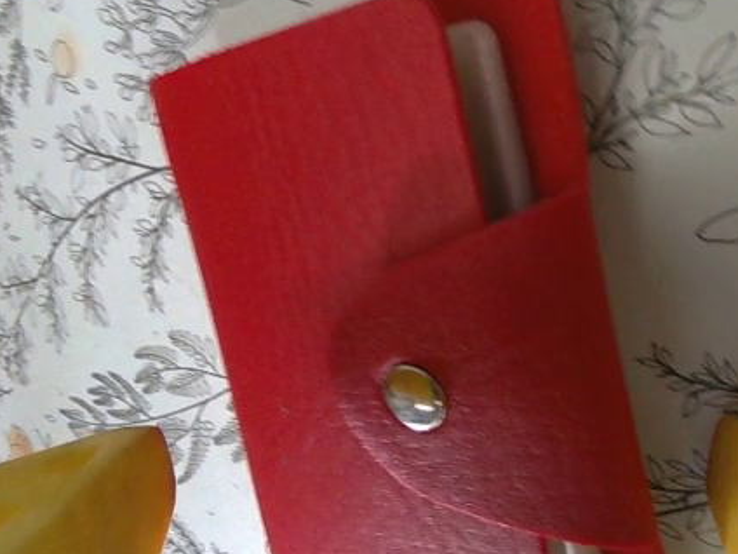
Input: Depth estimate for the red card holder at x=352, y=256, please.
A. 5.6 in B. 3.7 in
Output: B
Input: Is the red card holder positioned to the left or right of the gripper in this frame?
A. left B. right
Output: A
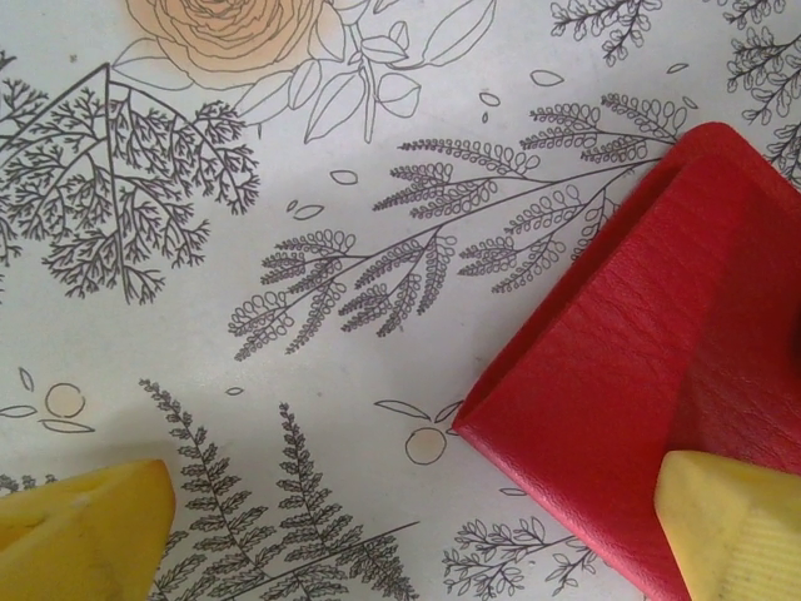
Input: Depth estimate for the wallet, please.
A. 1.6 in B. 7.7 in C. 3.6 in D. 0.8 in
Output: C
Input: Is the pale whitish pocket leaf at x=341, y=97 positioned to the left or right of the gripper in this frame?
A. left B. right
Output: A
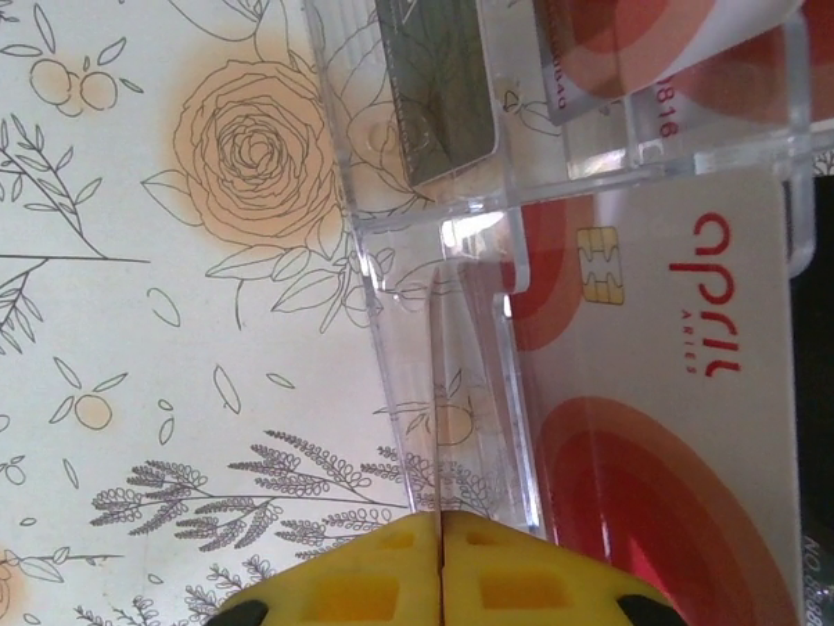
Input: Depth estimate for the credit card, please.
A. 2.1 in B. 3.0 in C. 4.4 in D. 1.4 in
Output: C
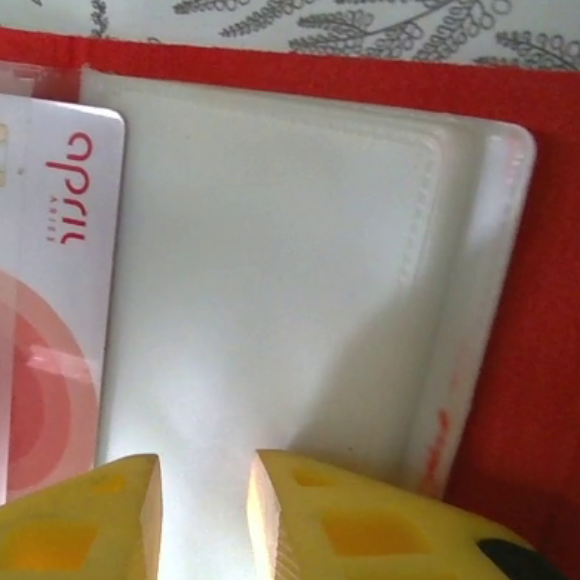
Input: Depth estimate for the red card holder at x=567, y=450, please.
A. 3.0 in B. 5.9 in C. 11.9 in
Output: A
